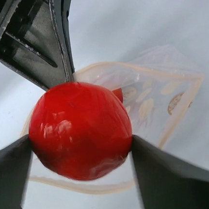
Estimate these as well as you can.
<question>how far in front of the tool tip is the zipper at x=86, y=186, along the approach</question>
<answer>Along where the gripper points, the separation between its tips and the zipper at x=86, y=186 is 50 mm.</answer>
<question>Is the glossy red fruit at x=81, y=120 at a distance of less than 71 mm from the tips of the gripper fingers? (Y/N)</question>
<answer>Y.</answer>
